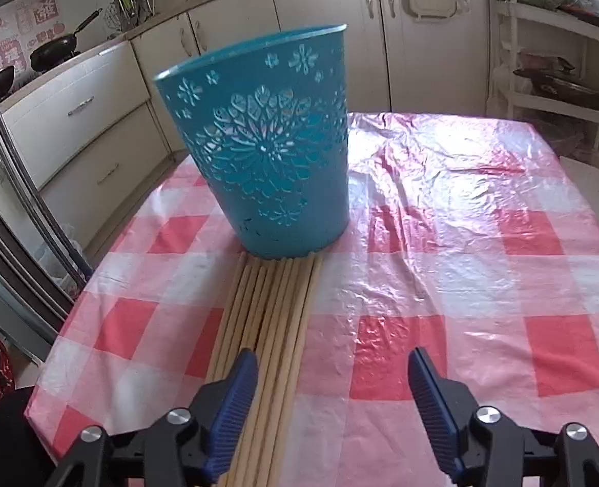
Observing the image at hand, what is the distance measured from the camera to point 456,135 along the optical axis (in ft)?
1.114

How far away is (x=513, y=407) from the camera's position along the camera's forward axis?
12.1 centimetres

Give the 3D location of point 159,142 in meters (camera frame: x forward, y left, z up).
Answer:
(1.450, 0.724, 0.529)

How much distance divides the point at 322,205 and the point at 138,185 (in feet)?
4.652

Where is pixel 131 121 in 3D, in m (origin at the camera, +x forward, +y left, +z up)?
(1.246, 0.791, 0.583)

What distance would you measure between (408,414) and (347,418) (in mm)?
33

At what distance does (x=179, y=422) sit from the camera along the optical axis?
6.9 cm

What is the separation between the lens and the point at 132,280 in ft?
0.900

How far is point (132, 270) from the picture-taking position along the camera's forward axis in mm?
286

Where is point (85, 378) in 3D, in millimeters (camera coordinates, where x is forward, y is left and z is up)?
(199, 181, -103)

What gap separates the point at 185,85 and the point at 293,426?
194mm

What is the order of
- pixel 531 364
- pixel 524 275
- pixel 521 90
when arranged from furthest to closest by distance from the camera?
1. pixel 521 90
2. pixel 524 275
3. pixel 531 364

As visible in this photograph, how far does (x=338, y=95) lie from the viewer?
0.183 meters

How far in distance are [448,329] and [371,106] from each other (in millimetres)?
1119

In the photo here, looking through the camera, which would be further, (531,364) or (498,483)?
(531,364)

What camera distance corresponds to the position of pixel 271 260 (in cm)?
25.4

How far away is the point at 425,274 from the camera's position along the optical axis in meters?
0.206

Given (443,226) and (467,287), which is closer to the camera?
(467,287)

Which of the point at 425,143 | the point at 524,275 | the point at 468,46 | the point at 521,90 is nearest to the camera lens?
the point at 524,275

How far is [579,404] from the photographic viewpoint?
10.4 centimetres

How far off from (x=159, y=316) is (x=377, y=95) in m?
1.110

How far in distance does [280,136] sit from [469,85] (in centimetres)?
107.7

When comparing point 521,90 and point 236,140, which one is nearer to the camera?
point 236,140
